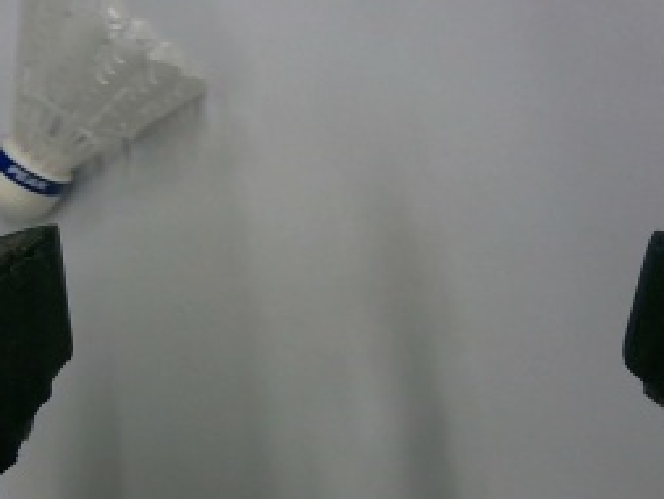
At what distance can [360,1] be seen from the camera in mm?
205

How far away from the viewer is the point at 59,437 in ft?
0.61

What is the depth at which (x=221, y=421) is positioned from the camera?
18.4 cm

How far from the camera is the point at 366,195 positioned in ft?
0.63

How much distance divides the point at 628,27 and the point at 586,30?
0.045 ft

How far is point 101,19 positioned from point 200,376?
0.11 meters

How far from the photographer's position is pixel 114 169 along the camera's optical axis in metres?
0.20

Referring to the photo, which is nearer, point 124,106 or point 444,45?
point 124,106

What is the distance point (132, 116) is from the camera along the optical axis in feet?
0.57

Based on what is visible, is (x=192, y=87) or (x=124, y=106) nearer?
(x=124, y=106)

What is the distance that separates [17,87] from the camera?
0.17 metres

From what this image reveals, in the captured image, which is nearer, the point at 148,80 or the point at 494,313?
the point at 148,80

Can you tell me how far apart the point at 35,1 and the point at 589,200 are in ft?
0.59

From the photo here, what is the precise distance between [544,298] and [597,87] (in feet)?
0.24

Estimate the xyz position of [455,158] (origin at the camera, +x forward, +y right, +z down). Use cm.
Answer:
(19.4, 4.1, -3.1)

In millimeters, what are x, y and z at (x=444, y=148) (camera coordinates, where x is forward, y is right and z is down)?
(195, 38, -34)

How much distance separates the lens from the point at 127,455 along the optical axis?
18.3 centimetres
